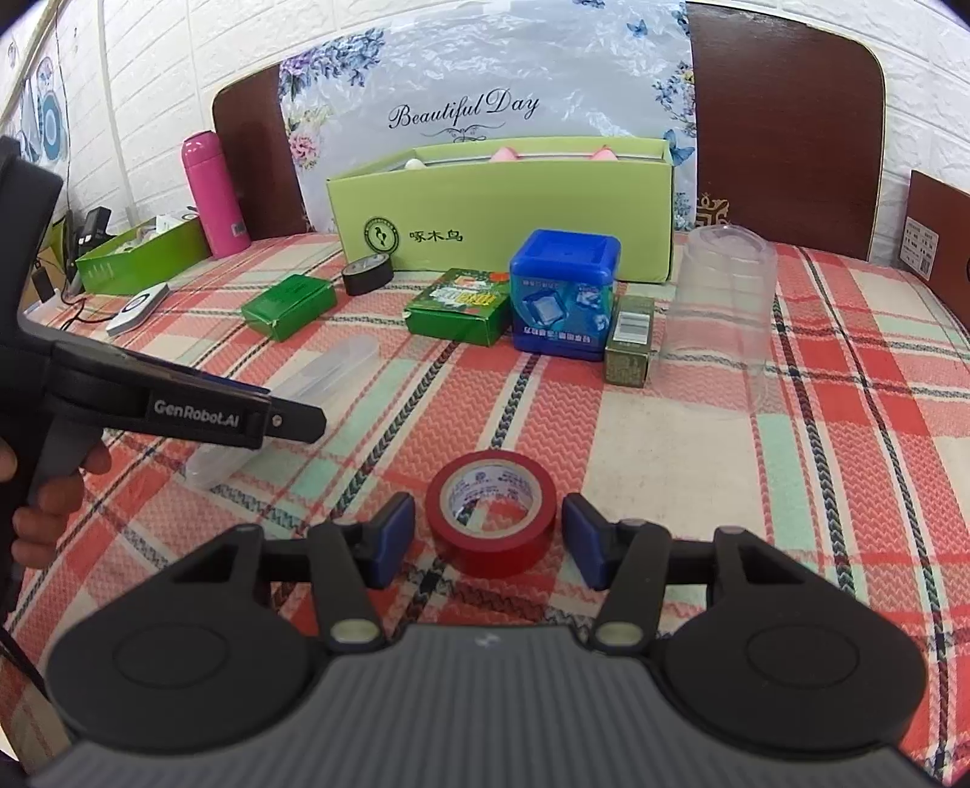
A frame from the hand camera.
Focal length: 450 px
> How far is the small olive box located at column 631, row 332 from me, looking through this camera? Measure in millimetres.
224
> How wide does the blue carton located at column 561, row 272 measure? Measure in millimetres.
54
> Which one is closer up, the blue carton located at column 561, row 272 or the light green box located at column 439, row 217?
blue carton
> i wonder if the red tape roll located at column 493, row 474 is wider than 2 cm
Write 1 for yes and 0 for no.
1
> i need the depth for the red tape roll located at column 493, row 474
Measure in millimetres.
158
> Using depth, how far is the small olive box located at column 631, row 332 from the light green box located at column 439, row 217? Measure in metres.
0.185
